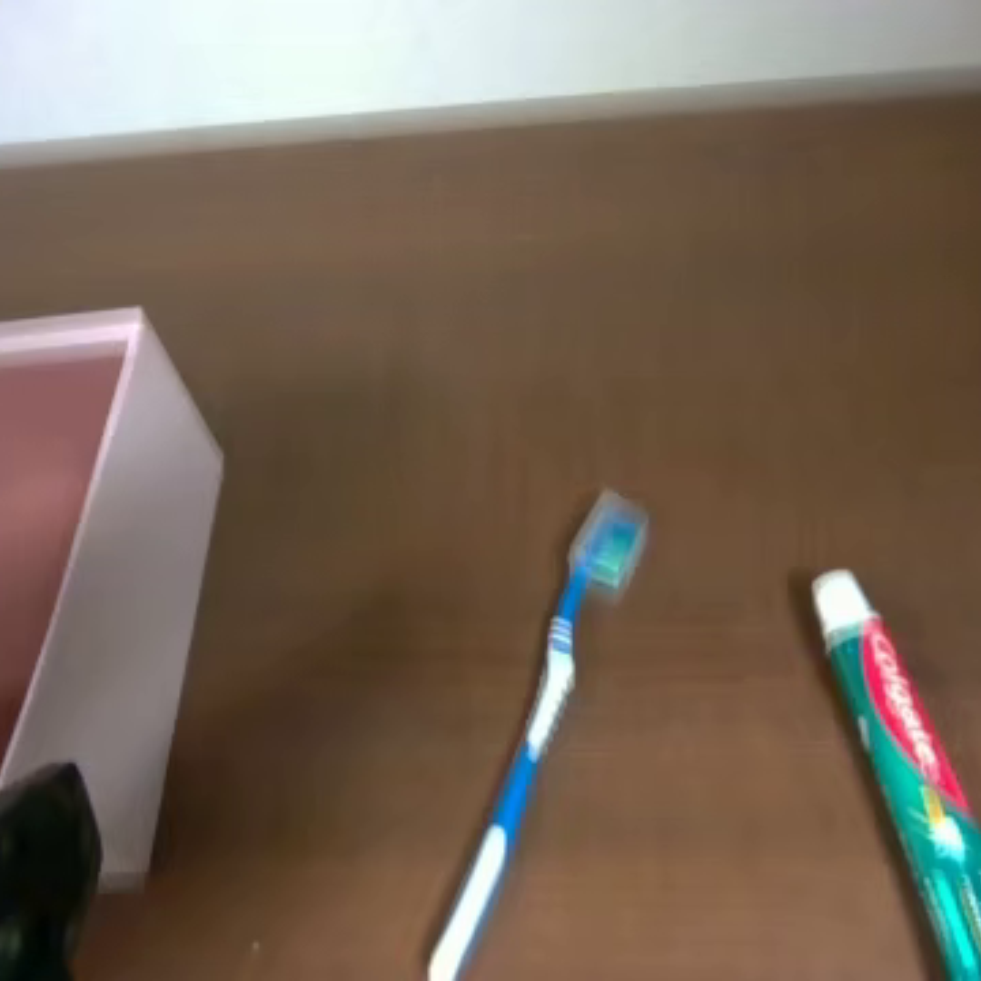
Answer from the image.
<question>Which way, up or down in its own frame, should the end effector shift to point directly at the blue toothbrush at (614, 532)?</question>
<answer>down</answer>
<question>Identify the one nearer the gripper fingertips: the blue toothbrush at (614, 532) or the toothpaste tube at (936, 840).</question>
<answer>toothpaste tube</answer>
